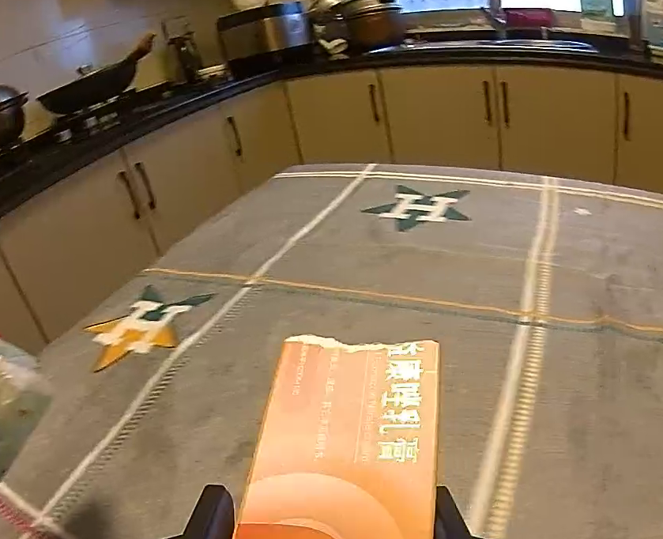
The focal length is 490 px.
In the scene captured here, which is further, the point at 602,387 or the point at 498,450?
the point at 602,387

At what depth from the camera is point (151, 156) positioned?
1.16 metres

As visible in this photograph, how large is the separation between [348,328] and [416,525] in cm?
21.7

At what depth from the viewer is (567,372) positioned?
0.793 ft

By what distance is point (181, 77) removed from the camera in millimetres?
1755

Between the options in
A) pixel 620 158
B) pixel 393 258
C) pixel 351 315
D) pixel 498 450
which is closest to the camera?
pixel 498 450

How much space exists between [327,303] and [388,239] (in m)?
0.10

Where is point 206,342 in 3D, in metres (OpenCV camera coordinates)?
(-0.084, 0.048, 0.317)

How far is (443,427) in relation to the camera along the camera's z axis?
224mm

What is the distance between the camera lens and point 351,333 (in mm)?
303

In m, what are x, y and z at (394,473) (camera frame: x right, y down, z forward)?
(0.014, 0.045, 0.101)

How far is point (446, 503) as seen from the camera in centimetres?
9.8

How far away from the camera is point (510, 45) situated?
137.6 centimetres

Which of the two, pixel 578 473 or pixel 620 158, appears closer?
pixel 578 473

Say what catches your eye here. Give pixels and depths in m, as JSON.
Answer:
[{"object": "flat orange box", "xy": [332, 537], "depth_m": 0.092}]

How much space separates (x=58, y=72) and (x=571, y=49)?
1.65 meters

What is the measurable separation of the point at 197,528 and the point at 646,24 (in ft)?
6.38

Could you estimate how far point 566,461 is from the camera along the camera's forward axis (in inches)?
7.55
